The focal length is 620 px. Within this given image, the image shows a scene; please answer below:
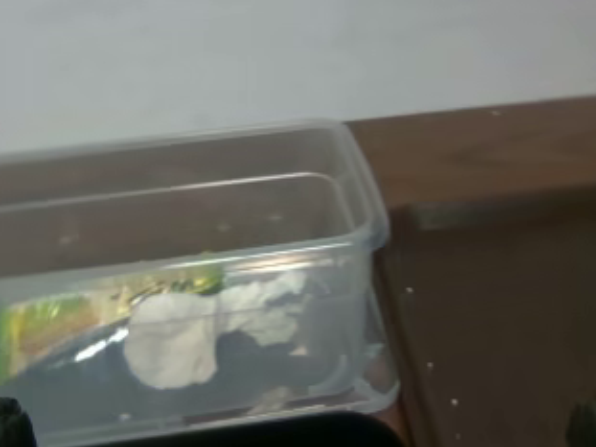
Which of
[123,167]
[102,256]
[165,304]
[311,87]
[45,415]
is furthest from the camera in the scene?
[311,87]

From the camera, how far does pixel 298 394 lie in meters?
0.30

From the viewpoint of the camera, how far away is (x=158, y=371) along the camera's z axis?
0.949 feet

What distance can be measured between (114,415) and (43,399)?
3.4cm

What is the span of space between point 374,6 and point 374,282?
0.30 metres

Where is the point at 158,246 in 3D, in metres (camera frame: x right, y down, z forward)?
(-0.090, 0.015, 0.399)

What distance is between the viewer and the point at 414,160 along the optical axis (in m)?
0.54

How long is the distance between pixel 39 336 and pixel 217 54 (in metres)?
0.37

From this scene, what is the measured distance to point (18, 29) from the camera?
0.55m

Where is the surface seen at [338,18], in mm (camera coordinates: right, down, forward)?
(37, -189, 569)

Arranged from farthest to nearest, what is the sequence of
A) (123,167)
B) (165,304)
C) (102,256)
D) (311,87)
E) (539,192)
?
1. (311,87)
2. (539,192)
3. (102,256)
4. (123,167)
5. (165,304)

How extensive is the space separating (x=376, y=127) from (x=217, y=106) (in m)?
0.16

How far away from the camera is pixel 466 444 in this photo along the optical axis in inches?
11.19

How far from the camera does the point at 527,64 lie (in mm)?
605

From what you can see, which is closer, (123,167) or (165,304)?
(165,304)

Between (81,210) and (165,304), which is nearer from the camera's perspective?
(165,304)

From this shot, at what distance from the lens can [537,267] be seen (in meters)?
0.39

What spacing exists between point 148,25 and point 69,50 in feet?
0.25

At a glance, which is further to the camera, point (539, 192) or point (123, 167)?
point (539, 192)

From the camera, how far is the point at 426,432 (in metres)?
0.29

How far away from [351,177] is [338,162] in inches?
1.54

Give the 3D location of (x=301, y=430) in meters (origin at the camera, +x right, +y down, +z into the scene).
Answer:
(0.002, 0.085, 0.258)

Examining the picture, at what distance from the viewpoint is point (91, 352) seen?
279mm
